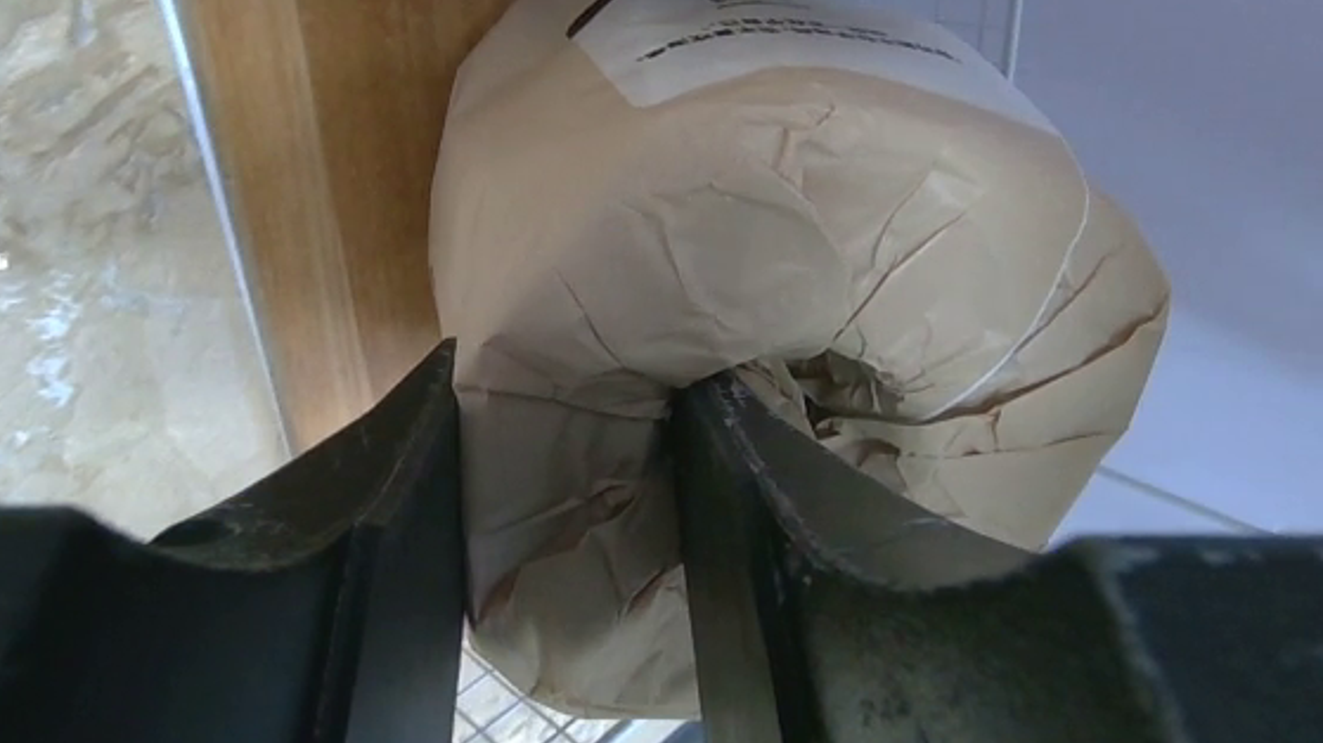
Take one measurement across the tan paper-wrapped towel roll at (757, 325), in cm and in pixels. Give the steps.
Real size ≈ 10.1 cm
Opposite edges: (460, 361), (1163, 277)
Size in the image = √((1163 − 460)² + (361 − 277)²) = 708 px
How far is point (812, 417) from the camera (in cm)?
14.0
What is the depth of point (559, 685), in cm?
13.0
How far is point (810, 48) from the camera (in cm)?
12.7
